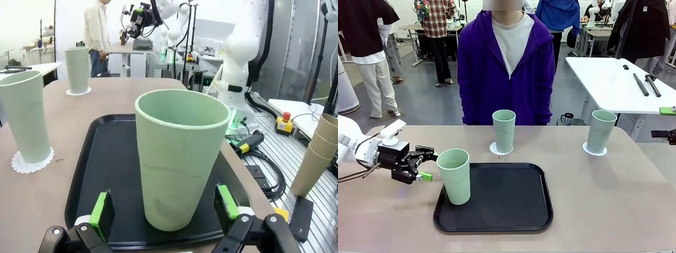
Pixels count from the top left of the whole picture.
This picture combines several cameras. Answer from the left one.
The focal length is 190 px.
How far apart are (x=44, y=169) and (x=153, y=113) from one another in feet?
0.780

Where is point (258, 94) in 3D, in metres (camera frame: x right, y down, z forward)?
(1.697, -0.660, 3.190)

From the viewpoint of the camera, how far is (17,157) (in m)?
0.302

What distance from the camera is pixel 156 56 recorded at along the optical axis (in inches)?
84.74

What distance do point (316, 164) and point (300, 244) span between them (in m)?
0.206

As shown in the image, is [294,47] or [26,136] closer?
[26,136]

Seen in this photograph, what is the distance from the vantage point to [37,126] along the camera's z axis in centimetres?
27.4

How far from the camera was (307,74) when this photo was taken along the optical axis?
84.93 inches

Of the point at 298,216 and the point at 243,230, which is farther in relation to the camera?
the point at 298,216

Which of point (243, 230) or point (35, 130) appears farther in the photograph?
point (35, 130)

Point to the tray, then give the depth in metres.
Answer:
(118,174), 0.302 metres

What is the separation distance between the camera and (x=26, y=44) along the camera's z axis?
3.110 meters

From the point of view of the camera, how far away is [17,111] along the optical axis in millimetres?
234

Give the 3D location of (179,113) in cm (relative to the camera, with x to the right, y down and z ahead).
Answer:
(1.6, -1.9, 21.0)

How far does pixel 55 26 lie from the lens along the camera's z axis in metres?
2.360

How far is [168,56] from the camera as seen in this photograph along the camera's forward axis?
203.9cm

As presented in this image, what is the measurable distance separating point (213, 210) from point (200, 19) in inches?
93.69

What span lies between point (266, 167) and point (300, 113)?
53.6 centimetres
